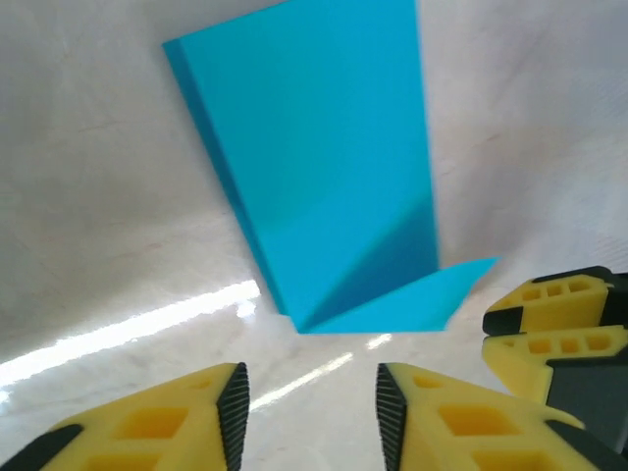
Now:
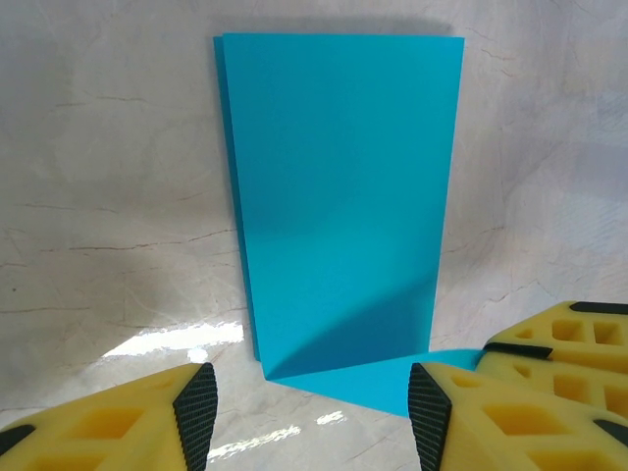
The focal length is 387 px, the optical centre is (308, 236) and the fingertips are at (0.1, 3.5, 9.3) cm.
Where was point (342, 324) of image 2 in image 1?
[353, 268]
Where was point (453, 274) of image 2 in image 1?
[453, 194]
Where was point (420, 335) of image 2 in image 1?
[430, 257]
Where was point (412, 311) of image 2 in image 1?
[418, 239]
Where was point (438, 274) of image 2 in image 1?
[435, 199]
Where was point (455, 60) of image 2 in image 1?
out of view
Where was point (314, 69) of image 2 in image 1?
[270, 45]
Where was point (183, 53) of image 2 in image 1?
[141, 68]
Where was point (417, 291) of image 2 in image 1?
[417, 221]
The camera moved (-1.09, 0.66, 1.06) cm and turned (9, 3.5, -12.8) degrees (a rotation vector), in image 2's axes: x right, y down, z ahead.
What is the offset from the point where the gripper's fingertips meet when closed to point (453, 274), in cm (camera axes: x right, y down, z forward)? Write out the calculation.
In image 1: (453, 194)
Lens distortion: small
Without the rotation = (453, 194) rotated by (-9, -3.5, 12.8) degrees = (426, 285)
Parallax in x = 426 - 453 = -27 px
Pixels from centre = 426 - 308 = 118 px
Depth = (focal length * move right - pixels from centre * move ahead) / parallax = (387 * (-1.09) - 118 * 1.06) / (-27) = (-421.83 - 125.08) / (-27) = -546.91 / (-27) = 20.3 cm
Right of the camera = (x - centre x) * depth / focal length = (453 - 308) * 20.3 / 387 = 7.6 cm
Down from the camera = (y - centre y) * depth / focal length = (274 - 236) * 20.3 / 387 = 2.0 cm
Offset = (right, down, depth) - fingertips = (7.6, 2.0, 20.3) - (0.1, 3.5, 9.3) = (7.5, -1.5, 11.0) cm
Between the fingers? no
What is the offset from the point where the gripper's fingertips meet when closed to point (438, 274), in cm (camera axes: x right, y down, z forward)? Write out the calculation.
In image 1: (435, 199)
Lens distortion: small
Without the rotation = (435, 199) rotated by (-9, -3.5, 12.8) degrees = (408, 286)
Parallax in x = 408 - 438 = -30 px
Pixels from centre = 408 - 308 = 100 px
Depth = (focal length * move right - pixels from centre * move ahead) / parallax = (387 * (-1.09) - 100 * 1.06) / (-30) = (-421.83 - 106) / (-30) = -527.83 / (-30) = 17.6 cm
Right of the camera = (x - centre x) * depth / focal length = (438 - 308) * 17.6 / 387 = 5.9 cm
Down from the camera = (y - centre y) * depth / focal length = (274 - 236) * 17.6 / 387 = 1.7 cm
Offset = (right, down, depth) - fingertips = (5.9, 1.7, 17.6) - (0.1, 3.5, 9.3) = (5.8, -1.8, 8.3) cm
Between the fingers? no
